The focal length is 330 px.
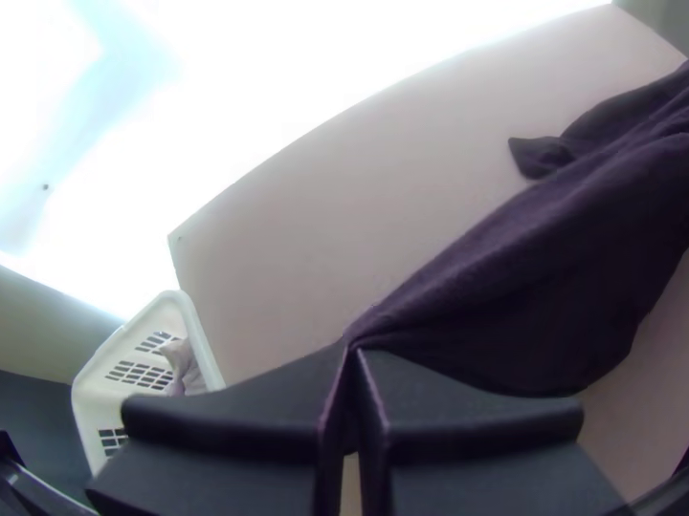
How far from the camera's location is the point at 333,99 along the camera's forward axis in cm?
52.6

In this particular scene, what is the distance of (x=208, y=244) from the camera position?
1.487ft

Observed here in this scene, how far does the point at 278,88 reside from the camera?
0.524m

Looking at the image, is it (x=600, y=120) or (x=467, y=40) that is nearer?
(x=600, y=120)

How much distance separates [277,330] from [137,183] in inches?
15.85

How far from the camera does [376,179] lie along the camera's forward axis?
1.361 ft

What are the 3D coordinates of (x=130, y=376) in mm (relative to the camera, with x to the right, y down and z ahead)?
(-422, 231, 520)

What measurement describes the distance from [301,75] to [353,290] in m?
0.404

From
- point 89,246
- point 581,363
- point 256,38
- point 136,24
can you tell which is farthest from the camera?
point 89,246

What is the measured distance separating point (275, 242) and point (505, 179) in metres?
0.304

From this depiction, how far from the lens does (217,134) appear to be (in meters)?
0.536

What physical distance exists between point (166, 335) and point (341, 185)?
370 millimetres

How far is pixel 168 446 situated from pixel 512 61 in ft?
2.054

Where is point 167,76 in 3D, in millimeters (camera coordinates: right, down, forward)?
(-272, -280, 399)

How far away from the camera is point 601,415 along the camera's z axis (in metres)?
0.238

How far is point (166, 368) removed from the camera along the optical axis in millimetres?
556

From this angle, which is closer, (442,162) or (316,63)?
(442,162)

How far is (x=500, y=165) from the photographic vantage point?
37.6 cm

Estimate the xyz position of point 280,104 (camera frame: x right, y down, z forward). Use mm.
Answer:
(-115, -277, 543)

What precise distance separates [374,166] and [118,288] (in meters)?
0.688

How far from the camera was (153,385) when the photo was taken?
1.892 feet

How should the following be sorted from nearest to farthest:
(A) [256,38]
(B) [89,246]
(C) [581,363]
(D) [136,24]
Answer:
(C) [581,363], (D) [136,24], (A) [256,38], (B) [89,246]

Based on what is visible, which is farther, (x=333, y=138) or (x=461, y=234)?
(x=333, y=138)
